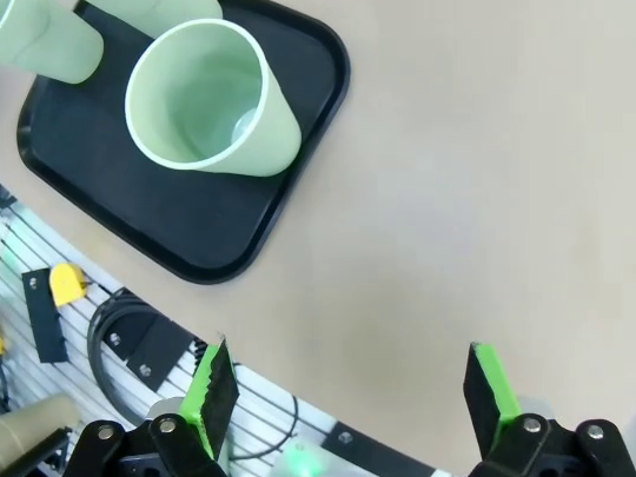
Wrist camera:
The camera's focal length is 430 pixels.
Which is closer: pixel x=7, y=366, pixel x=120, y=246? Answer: Pixel x=120, y=246 sits closer.
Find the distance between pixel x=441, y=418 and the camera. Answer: The camera is 370 millimetres from pixel x=441, y=418.
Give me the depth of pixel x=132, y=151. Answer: Maybe 391 millimetres.
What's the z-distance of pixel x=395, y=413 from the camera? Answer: About 376 millimetres from the camera.
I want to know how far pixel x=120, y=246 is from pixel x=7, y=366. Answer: Around 477 millimetres, point to point.
